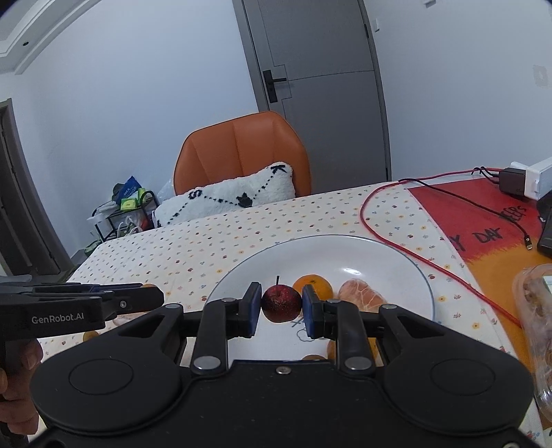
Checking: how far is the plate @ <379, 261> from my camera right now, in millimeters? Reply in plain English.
The camera sees the plate @ <379, 261> at a depth of 250 millimeters.
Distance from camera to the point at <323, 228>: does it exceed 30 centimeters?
Yes.
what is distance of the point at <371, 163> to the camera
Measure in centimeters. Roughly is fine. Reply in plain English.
From the lens, the point at <371, 163> is about 182 centimeters away.
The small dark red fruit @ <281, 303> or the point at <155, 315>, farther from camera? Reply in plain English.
Of the small dark red fruit @ <281, 303> and the point at <155, 315>, the one farther from the camera is the small dark red fruit @ <281, 303>.
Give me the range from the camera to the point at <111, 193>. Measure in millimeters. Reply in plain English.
The z-distance from the camera to the point at <111, 193> is 1942 millimeters.
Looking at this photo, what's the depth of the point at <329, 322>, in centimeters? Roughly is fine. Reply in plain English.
The point at <329, 322> has a depth from the camera of 9 centimeters.
